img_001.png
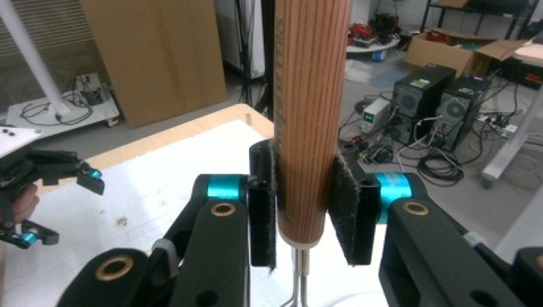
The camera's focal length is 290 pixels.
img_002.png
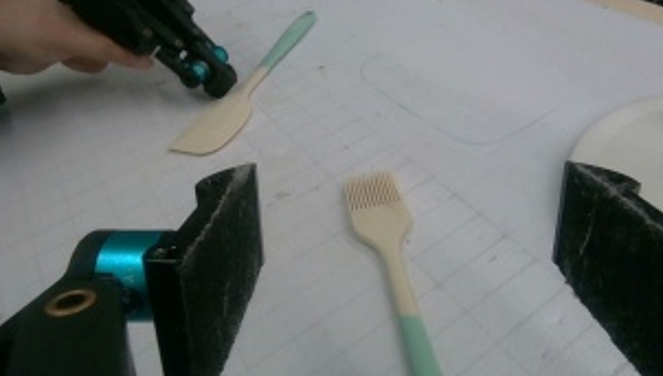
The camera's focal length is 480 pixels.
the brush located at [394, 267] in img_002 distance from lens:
0.24 meters
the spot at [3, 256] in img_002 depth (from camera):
0.29 meters
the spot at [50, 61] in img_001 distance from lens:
2.06 meters
